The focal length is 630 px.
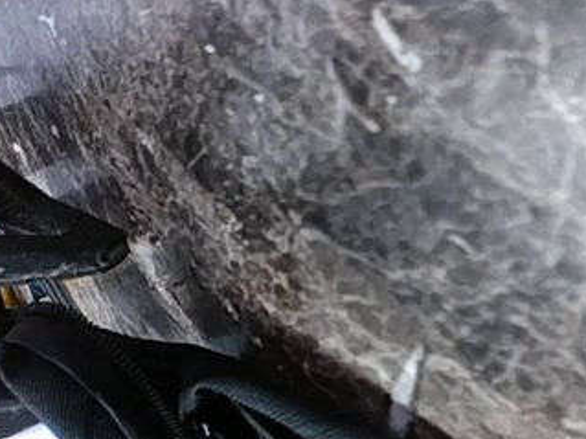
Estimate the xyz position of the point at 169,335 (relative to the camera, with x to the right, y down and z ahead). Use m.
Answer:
(-0.033, 0.030, 0.164)

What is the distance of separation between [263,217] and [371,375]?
0.086ft

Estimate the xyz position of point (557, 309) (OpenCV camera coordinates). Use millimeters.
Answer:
(22, 8, 49)

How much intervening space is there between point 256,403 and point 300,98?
56mm

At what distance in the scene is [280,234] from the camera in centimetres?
8.6

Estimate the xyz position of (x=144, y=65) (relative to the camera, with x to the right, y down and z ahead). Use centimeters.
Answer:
(-2.5, -2.6, 10.3)

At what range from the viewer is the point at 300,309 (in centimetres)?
9.1

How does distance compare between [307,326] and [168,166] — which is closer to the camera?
[307,326]

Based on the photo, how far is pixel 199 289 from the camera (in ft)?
0.414

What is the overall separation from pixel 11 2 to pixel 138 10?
104 mm

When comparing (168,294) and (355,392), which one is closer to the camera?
(355,392)

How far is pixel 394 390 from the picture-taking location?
0.079 m

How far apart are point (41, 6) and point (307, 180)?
109mm

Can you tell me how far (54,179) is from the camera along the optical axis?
0.714 ft

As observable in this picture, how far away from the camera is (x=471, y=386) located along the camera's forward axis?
0.210 ft

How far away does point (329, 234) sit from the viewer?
2.97 inches

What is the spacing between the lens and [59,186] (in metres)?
0.213

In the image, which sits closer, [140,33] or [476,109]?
[476,109]

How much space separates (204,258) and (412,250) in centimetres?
6.0

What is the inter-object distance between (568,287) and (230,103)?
0.051 m

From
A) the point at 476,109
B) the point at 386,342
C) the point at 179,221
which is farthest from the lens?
the point at 179,221

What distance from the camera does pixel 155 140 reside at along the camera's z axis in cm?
11.2

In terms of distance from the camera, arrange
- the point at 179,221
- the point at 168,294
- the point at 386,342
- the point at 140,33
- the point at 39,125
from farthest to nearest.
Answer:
the point at 39,125 > the point at 168,294 > the point at 179,221 > the point at 140,33 > the point at 386,342
